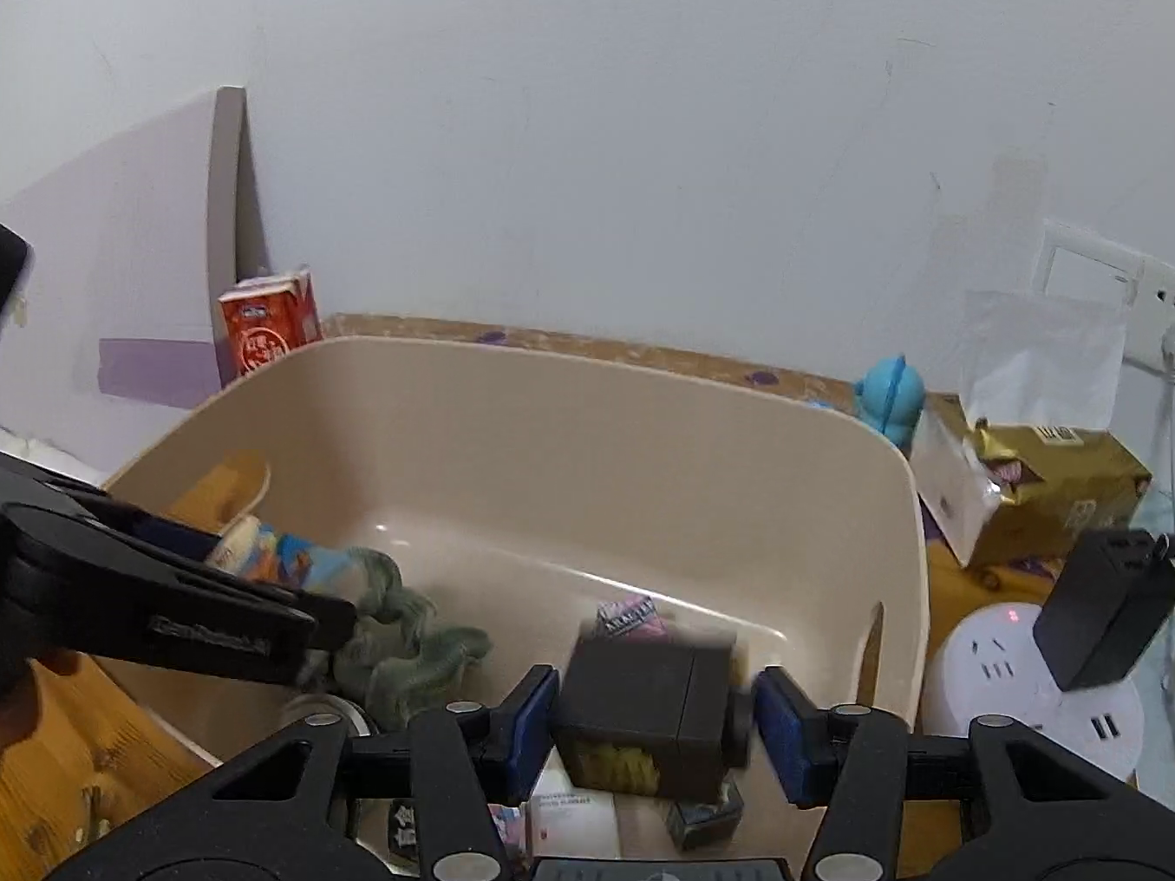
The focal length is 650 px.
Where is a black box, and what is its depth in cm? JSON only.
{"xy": [640, 718], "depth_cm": 12.1}
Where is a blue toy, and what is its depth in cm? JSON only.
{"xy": [888, 397], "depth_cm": 39.5}
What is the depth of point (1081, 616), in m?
0.23
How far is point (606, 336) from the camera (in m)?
0.56
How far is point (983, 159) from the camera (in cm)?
36.8
